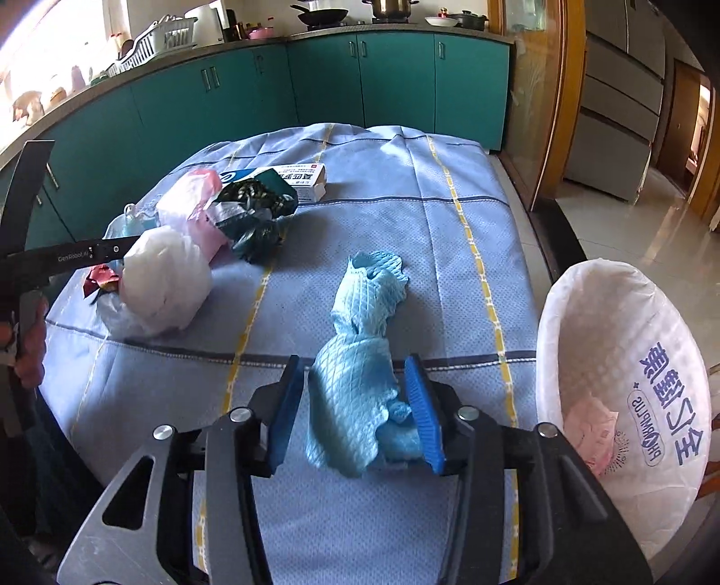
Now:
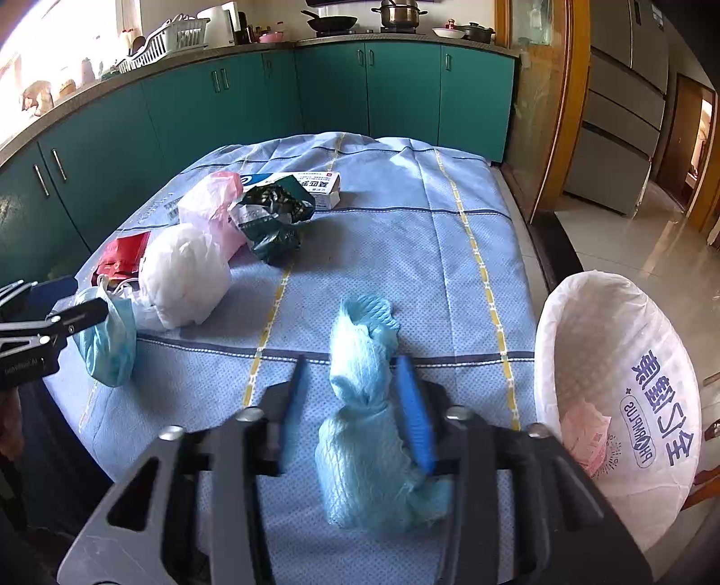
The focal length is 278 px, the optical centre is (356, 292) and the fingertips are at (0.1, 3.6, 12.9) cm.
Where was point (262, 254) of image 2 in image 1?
[240, 253]
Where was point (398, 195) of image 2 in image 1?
[388, 184]
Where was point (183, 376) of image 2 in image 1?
[165, 384]
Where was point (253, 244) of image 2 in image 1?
[233, 243]
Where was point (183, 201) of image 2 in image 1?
[162, 203]
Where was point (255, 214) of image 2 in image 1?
[230, 211]
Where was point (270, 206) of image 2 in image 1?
[246, 202]
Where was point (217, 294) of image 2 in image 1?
[199, 297]
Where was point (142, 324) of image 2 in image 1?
[124, 331]
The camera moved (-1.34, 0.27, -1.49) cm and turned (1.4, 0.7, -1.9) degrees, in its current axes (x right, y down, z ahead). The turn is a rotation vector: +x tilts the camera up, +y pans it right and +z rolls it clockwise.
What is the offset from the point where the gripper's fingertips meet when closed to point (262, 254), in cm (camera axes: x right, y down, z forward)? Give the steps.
In image 1: (240, 253)
Lens distortion: too large to triangulate
Depth ≈ 21.0 cm
Right of the camera ≈ -7.5 cm
Down from the camera ≈ -3.0 cm
From the fingertips = (right, down, depth) - fingertips = (-7.5, -3.0, 21.0) - (0.1, 3.6, 12.9) = (-7.6, -6.6, 8.1) cm
Would the fingertips close on that exact spot? no
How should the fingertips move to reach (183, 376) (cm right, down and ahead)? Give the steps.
In image 1: (165, 384)
Lens distortion: too large to triangulate
Depth ≈ 15.8 cm
Right of the camera ≈ -11.9 cm
Down from the camera ≈ 5.8 cm
From the fingertips = (right, down, depth) - fingertips = (-11.9, 5.8, 15.8) - (0.1, 3.6, 12.9) = (-12.0, 2.2, 2.9) cm
Would the fingertips close on that exact spot? no
